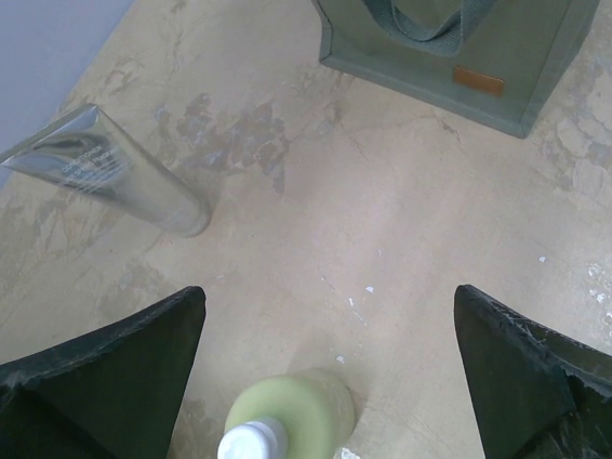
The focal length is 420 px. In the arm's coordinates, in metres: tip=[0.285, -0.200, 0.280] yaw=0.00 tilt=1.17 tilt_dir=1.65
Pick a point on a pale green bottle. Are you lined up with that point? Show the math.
Pale green bottle: pixel (287, 424)
Spot straight below the gripper: (393, 341)
Gap right in the image ≈ -0.058 m
Gap up in the image ≈ -0.059 m
Image right, in the arm's axes = (cos(yaw), sin(yaw)) = (cos(0.00), sin(0.00)) = (1.000, 0.000)
Image up, in the arm's axes = (-sin(yaw), cos(yaw)) = (0.000, 1.000)
Move = gap right × image right + gap up × image up = -0.058 × (1.000, 0.000) + (-0.059) × (0.000, 1.000) = (-0.058, -0.059) m
New position = tip + move = (0.285, -0.200) + (-0.058, -0.059) = (0.227, -0.259) m
Distance to move = √((-0.058)² + (-0.059)²) = 0.083 m
Lined up (within 0.02 m)? 0.083 ≥ 0.02, so no
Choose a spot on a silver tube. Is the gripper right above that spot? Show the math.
Silver tube: pixel (82, 154)
Spot straight below the gripper: (393, 341)
Gap right in the image ≈ -0.206 m
Gap up in the image ≈ 0.123 m
Image right, in the arm's axes = (cos(yaw), sin(yaw)) = (cos(0.00), sin(0.00)) = (1.000, 0.000)
Image up, in the arm's axes = (-sin(yaw), cos(yaw)) = (0.000, 1.000)
Move = gap right × image right + gap up × image up = -0.206 × (1.000, 0.000) + 0.123 × (0.000, 1.000) = (-0.206, 0.123) m
New position = tip + move = (0.285, -0.200) + (-0.206, 0.123) = (0.079, -0.077) m
Distance to move = √((-0.206)² + 0.123²) = 0.240 m
Lined up (within 0.02 m)? 0.240 ≥ 0.02, so no
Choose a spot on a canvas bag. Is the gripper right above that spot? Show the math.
Canvas bag: pixel (474, 15)
Spot straight below the gripper: (393, 341)
Gap right in the image ≈ 0.075 m
Gap up in the image ≈ 0.185 m
Image right, in the arm's axes = (cos(yaw), sin(yaw)) = (cos(0.00), sin(0.00)) = (1.000, 0.000)
Image up, in the arm's axes = (-sin(yaw), cos(yaw)) = (0.000, 1.000)
Move = gap right × image right + gap up × image up = 0.075 × (1.000, 0.000) + 0.185 × (0.000, 1.000) = (0.075, 0.185) m
New position = tip + move = (0.285, -0.200) + (0.075, 0.185) = (0.360, -0.015) m
Distance to move = √(0.075² + 0.185²) = 0.200 m
Lined up (within 0.02 m)? 0.200 ≥ 0.02, so no
